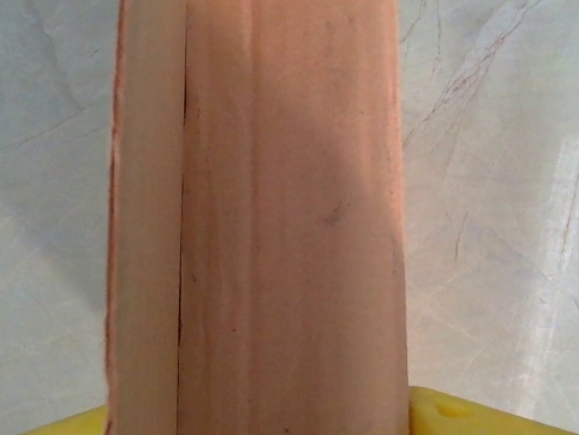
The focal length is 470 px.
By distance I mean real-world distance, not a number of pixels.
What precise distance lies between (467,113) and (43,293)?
0.603 ft

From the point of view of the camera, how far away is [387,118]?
83mm

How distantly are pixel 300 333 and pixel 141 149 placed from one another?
38 millimetres

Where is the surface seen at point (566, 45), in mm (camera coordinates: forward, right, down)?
(188, 109, -68)

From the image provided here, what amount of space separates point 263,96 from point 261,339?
4.2 cm

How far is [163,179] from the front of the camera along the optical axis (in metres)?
0.072

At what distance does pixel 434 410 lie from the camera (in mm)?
77

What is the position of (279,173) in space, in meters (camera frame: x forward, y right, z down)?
(0.082, -0.002, -0.007)

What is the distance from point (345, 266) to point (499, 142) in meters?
0.133

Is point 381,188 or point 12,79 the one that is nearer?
point 381,188

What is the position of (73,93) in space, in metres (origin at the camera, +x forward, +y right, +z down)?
(0.200, -0.091, -0.053)

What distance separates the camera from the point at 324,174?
0.267 feet

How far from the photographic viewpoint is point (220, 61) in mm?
87

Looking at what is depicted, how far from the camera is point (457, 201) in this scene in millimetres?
181

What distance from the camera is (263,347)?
7.6 cm

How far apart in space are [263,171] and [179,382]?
38 millimetres

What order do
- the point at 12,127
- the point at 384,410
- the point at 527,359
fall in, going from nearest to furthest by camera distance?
the point at 384,410 → the point at 527,359 → the point at 12,127

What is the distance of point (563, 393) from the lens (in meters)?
0.168

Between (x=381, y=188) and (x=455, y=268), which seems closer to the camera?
(x=381, y=188)

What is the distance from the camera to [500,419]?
7.3 centimetres

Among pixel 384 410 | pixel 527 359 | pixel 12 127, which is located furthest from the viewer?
pixel 12 127

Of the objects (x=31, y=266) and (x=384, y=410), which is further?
(x=31, y=266)

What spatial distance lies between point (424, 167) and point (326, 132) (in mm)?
112
